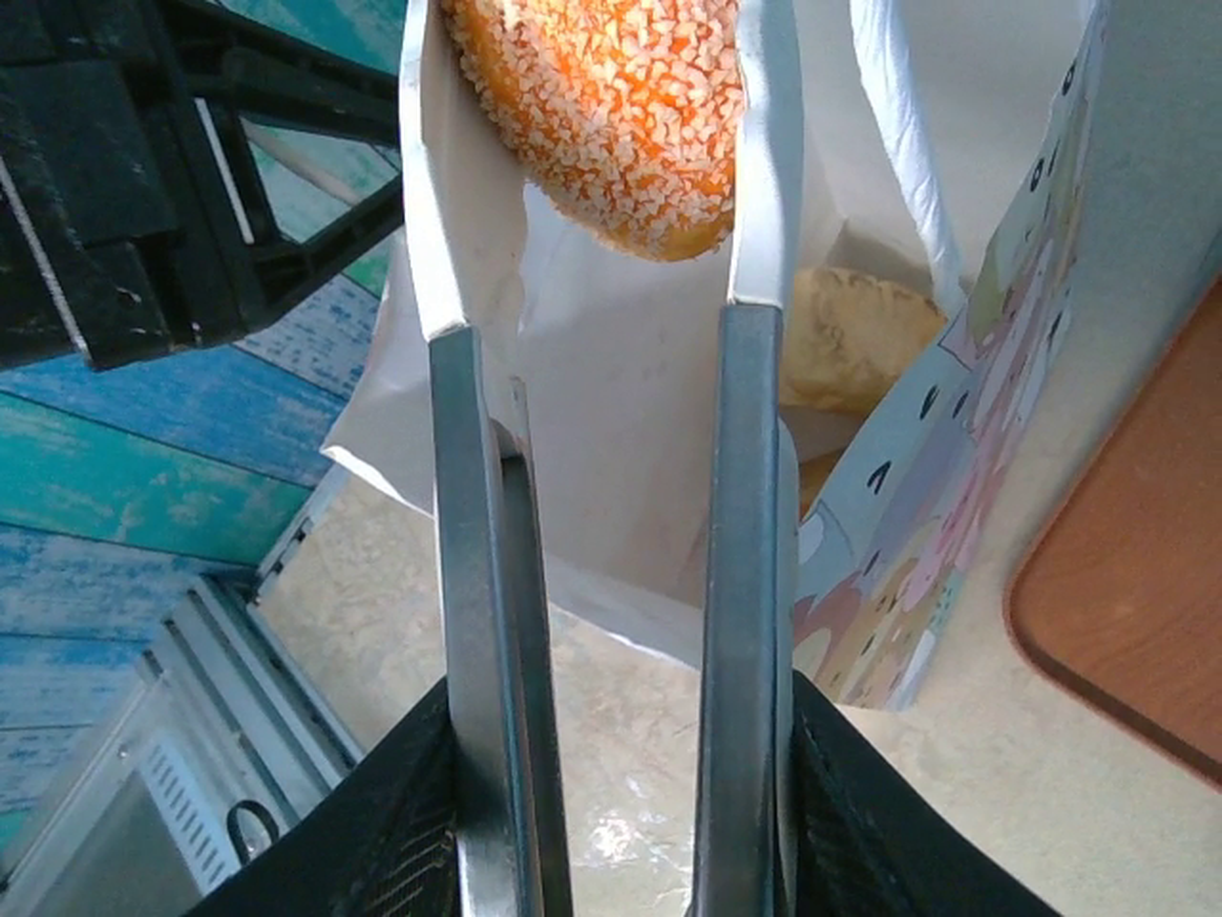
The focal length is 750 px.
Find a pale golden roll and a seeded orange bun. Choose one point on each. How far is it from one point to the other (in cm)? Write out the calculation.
Pale golden roll: at (860, 329), depth ≈ 30.8 cm
Seeded orange bun: at (613, 96), depth ≈ 11.2 cm
Offset across the image ≈ 10.2 cm
Depth offset = 30.8 - 11.2 = 19.6 cm
Total distance = √(offset across the image² + depth offset²) = √(10.2² + 19.6²) = 22.1 cm
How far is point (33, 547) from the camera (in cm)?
47.5
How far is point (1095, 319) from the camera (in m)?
0.358
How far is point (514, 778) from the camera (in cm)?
7.9
